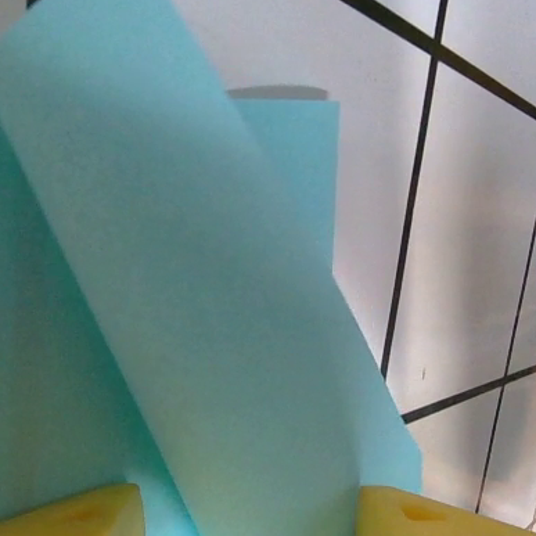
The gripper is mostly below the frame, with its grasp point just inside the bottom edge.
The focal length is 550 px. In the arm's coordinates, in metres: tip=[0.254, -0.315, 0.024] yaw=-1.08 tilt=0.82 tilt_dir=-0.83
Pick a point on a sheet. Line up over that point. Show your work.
Sheet: at (201, 337)
Spot straight below the gripper: (246, 511)
Offset right in the image ≈ -0.012 m
Offset up in the image ≈ 0.036 m
Image right, in the arm's axes = (cos(yaw), sin(yaw)) = (cos(-1.08), sin(-1.08)) = (0.471, -0.882)
Image up, in the arm's axes = (-sin(yaw), cos(yaw)) = (0.882, 0.471)
Move = offset right * image right + offset up * image up = -0.012 * (0.471, -0.882) + 0.036 * (0.882, 0.471) = (0.026, 0.028) m
New position = tip + move = (0.254, -0.315) + (0.026, 0.028) = (0.280, -0.287) m
Length of the move = sqrt(0.026^2 + 0.028^2) = 0.038 m
Lined up before moving (within 0.02 m)? 0.038 >= 0.02, so no
